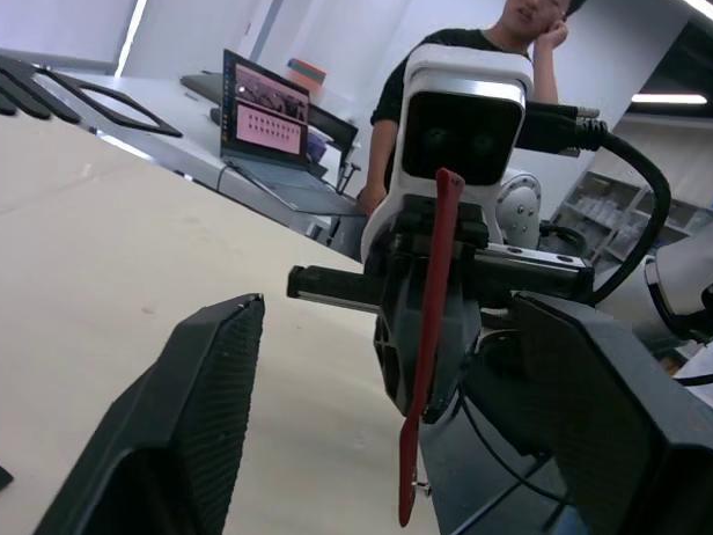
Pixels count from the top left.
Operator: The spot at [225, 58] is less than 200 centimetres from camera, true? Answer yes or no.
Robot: yes
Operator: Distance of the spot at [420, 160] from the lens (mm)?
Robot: about 186 millimetres
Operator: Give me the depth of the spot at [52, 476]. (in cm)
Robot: about 22.0 centimetres
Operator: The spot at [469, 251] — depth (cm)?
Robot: about 18.3 centimetres
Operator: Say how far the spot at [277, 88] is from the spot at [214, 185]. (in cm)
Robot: about 31.0 centimetres
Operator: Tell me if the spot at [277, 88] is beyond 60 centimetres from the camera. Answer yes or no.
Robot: yes
